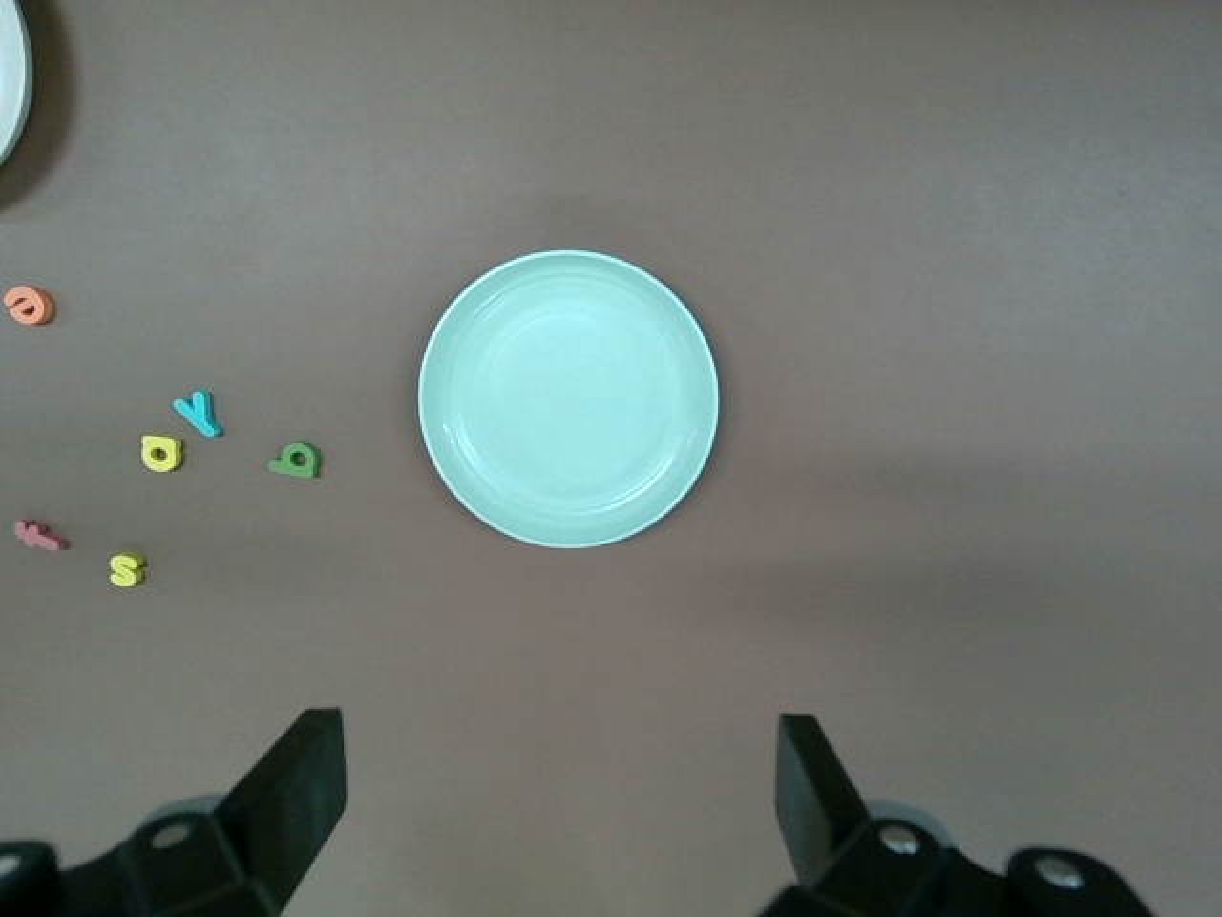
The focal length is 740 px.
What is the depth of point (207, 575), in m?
0.550
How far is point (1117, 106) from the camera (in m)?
0.469
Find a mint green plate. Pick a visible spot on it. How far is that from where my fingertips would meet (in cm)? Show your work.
Where the fingertips would meet: pixel (567, 730), depth ≈ 16.4 cm
Mint green plate: pixel (569, 373), depth ≈ 50.6 cm
Forward = object depth - fingertip depth = 50.6 - 16.4 = 34.2 cm
Right of the fingertips ≈ -2.1 cm
Down from the fingertips ≈ -12.0 cm
Straight-line distance = √(forward² + right² + down²) = √(34.2² + (-2.1)² + (-12.0)²) = 36.3 cm
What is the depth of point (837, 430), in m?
0.517
